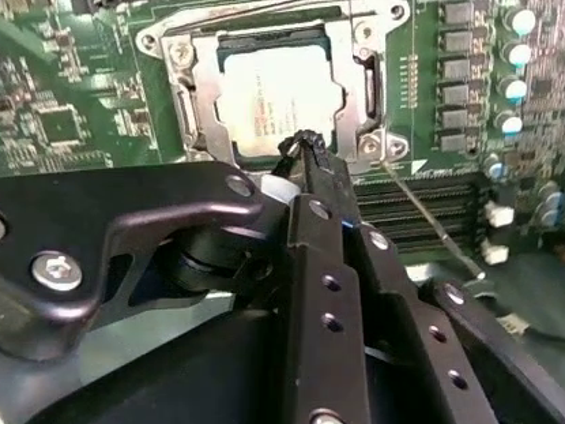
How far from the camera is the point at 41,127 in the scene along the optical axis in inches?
8.81

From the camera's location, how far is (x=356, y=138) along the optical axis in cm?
22.3

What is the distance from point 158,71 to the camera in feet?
0.695

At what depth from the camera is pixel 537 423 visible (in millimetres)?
99

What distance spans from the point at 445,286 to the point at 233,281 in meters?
0.049

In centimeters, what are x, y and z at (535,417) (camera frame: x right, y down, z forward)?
(4.7, 3.8, 10.0)

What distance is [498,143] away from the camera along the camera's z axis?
23.1cm

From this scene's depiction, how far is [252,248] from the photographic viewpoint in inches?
4.44

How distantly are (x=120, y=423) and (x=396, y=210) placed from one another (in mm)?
198

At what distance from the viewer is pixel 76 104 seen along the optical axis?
219 mm

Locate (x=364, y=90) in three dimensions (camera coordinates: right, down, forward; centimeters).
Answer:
(3.2, -4.7, 21.1)

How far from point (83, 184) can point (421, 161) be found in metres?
0.173

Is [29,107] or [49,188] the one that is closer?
[49,188]

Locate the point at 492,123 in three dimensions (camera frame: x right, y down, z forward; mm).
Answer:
(87, -37, 226)

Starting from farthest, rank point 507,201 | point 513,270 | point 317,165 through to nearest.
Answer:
point 513,270 → point 507,201 → point 317,165

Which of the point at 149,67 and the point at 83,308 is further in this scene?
the point at 149,67

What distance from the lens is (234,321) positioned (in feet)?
0.285

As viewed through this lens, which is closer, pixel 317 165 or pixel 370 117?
pixel 317 165

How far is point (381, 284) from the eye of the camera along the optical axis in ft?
0.361

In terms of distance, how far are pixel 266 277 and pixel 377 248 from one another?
2.9cm

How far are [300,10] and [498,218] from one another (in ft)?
0.388

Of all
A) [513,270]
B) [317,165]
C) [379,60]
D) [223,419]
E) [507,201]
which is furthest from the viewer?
[513,270]

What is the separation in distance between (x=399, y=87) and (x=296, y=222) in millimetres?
124
